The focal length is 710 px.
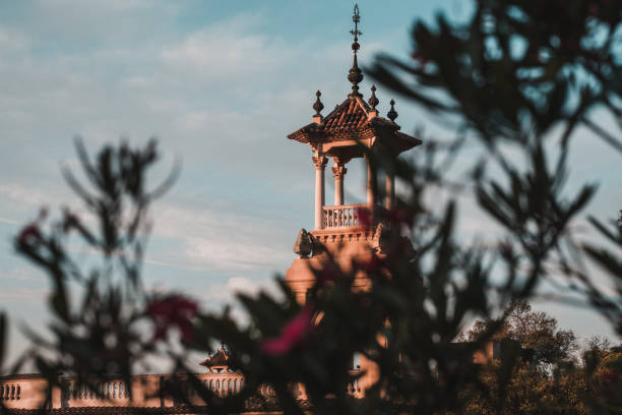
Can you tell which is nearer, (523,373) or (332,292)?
(332,292)

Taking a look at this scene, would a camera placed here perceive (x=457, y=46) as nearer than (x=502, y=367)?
Yes

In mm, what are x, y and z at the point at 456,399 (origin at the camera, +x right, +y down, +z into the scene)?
(831, 1091, 4016)

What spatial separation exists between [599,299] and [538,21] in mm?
1798

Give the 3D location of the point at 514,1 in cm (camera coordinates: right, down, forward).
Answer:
(108, -109, 373)

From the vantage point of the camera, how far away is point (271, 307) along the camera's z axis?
340 cm

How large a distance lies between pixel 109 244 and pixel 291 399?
4.26 feet

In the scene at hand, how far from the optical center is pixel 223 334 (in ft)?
11.2

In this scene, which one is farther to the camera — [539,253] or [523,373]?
[523,373]

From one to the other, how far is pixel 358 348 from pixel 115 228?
4.91 ft

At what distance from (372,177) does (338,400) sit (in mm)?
1508

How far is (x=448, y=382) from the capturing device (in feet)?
12.3

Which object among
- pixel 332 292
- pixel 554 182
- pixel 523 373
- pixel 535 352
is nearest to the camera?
pixel 332 292

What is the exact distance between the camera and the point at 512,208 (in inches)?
157

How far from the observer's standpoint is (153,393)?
13.8 ft

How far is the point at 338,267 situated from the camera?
3.96 m

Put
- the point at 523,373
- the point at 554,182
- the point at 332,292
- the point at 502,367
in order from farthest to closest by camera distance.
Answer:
the point at 523,373, the point at 502,367, the point at 554,182, the point at 332,292

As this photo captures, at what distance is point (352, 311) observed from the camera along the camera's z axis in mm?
3195

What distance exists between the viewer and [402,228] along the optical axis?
4301 millimetres

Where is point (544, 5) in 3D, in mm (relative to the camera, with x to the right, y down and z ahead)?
(1207, -1044, 3648)

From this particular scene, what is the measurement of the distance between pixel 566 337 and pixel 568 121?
57.5 metres

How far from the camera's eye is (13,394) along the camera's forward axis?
1011 inches

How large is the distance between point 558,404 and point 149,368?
161 inches
